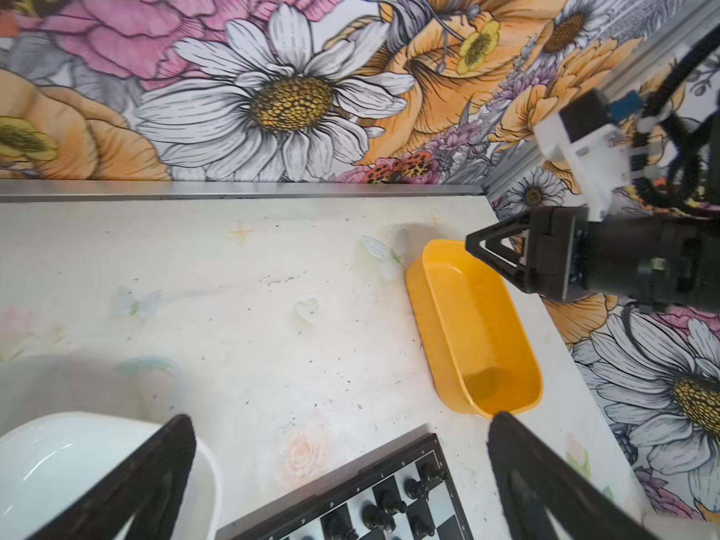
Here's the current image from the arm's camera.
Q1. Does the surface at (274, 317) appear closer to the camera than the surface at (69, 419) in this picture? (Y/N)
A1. N.

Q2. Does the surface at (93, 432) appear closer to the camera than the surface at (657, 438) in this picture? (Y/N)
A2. Y.

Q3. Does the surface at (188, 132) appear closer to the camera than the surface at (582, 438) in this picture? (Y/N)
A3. Y.

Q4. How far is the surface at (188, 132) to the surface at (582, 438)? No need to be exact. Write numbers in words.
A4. Seventy-five centimetres.

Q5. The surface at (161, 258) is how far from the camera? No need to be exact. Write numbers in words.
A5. Thirty-five centimetres.

